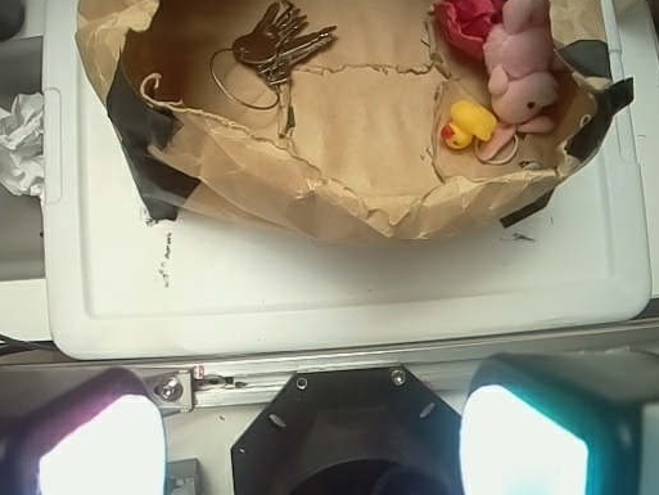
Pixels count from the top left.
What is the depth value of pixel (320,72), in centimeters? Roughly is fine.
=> Seen from the camera, pixel (320,72) lies at a depth of 29 centimeters.
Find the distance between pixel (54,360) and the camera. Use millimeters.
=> From the viewpoint of this photo, pixel (54,360) is 277 millimeters away.
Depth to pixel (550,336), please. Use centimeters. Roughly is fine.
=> Pixel (550,336) has a depth from the camera of 29 centimeters.
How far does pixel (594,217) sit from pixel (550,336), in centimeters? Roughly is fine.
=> The vector from pixel (550,336) to pixel (594,217) has a length of 9 centimeters.
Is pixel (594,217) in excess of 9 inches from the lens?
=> yes
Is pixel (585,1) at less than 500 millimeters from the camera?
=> yes
